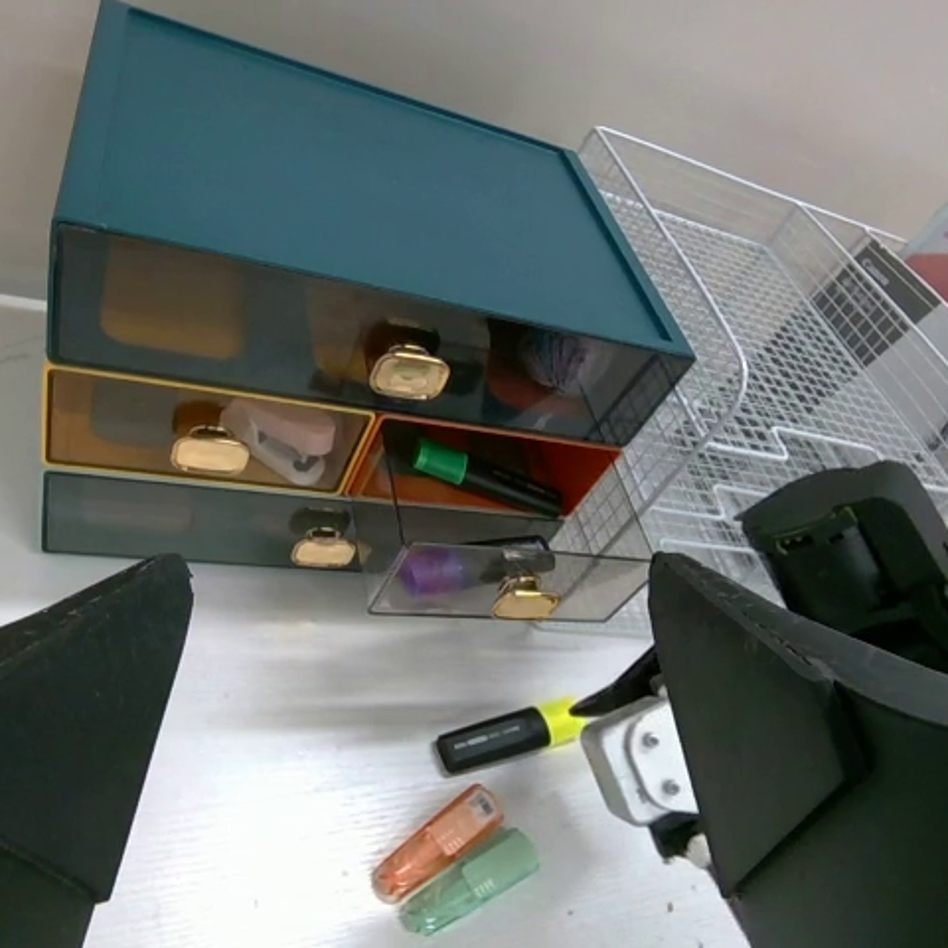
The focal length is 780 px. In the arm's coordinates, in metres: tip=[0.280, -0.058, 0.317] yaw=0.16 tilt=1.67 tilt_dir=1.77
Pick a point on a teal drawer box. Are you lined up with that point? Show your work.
Teal drawer box: pixel (342, 198)
Where the gripper would land if it went straight down: below the image
Offset right in the image ≈ -0.021 m
Offset up in the image ≈ 0.291 m
Image right, in the arm's axes = (cos(yaw), sin(yaw)) = (cos(0.16), sin(0.16)) = (0.987, 0.159)
Image up, in the arm's axes = (-sin(yaw), cos(yaw)) = (-0.159, 0.987)
Move = offset right × image right + offset up × image up = -0.021 × (0.987, 0.159) + 0.291 × (-0.159, 0.987) = (-0.067, 0.284) m
New position = tip + move = (0.280, -0.058) + (-0.067, 0.284) = (0.213, 0.226) m
Distance to move = √((-0.067)² + 0.284²) = 0.292 m
Lined up (within 0.02 m)? 0.292 ≥ 0.02, so no
